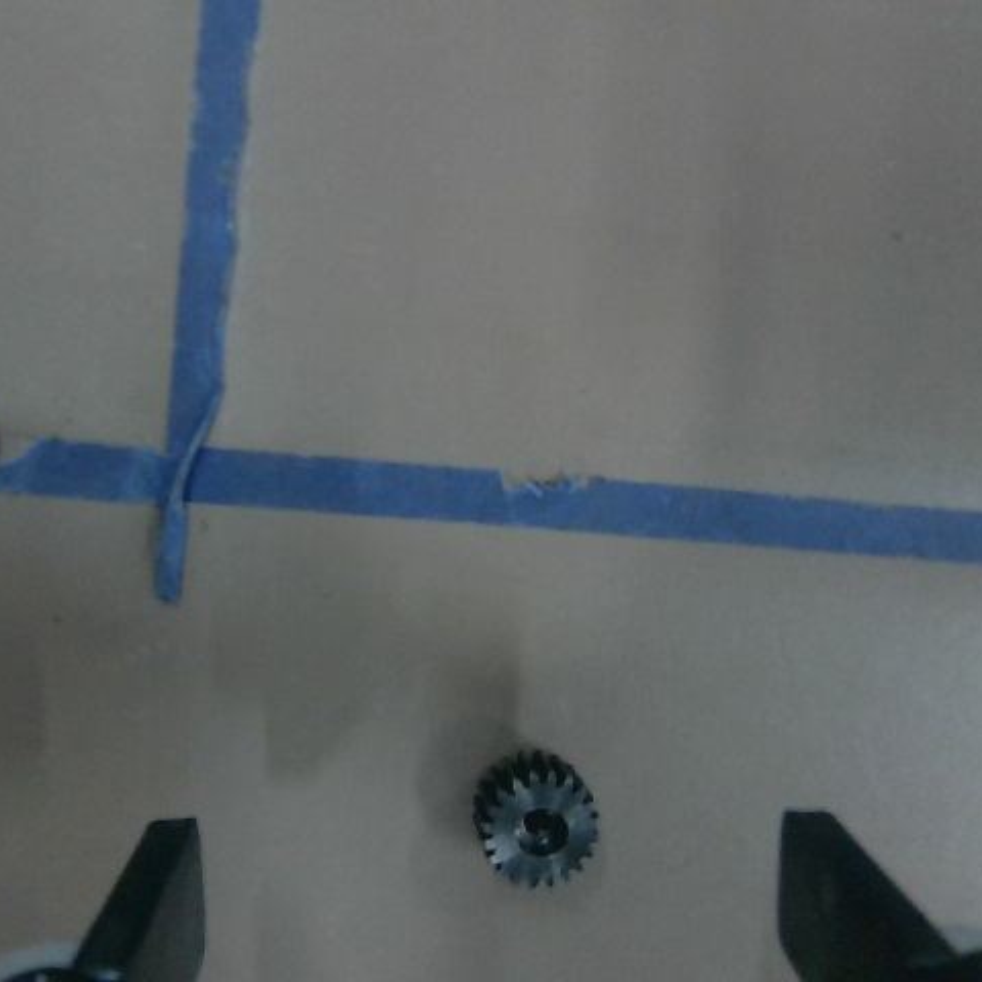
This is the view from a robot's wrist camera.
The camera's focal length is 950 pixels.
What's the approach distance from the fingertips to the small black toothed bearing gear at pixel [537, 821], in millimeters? Approx. 5 mm.
